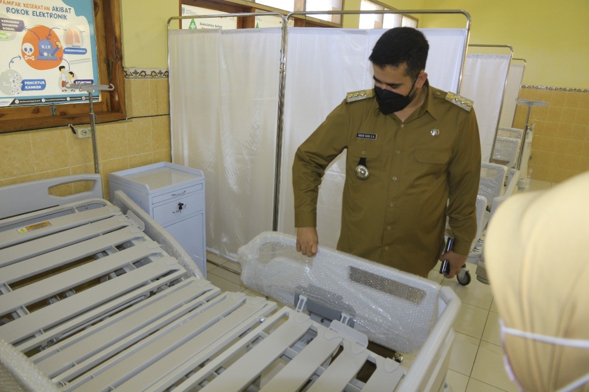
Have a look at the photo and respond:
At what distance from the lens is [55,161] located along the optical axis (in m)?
2.65

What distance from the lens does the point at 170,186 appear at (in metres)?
2.75

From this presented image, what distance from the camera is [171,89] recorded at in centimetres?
336

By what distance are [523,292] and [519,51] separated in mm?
8176

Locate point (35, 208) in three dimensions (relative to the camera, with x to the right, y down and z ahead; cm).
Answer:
(-159, 8, 238)

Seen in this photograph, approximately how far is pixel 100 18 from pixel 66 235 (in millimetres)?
1678

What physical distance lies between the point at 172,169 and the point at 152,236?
3.24ft

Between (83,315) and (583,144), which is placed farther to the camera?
(583,144)

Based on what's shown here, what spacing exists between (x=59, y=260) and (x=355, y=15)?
5.71 metres

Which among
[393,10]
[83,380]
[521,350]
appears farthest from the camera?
[393,10]

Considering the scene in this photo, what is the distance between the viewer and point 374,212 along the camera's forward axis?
5.71 feet

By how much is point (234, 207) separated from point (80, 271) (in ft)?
4.98

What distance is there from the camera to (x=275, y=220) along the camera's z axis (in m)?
2.97

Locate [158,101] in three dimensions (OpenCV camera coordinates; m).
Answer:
(-1.17, -0.81, 3.31)

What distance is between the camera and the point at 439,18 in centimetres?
811

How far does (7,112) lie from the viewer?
2.42 meters

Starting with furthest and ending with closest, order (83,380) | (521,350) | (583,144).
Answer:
1. (583,144)
2. (83,380)
3. (521,350)

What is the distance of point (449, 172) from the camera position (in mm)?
1694

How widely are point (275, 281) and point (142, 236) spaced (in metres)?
1.00

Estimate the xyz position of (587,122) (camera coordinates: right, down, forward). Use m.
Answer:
(5.14, -1.29, 6.78)

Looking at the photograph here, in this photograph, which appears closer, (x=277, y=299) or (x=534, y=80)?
(x=277, y=299)

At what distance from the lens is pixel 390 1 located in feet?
22.8

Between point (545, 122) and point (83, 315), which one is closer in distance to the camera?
point (83, 315)
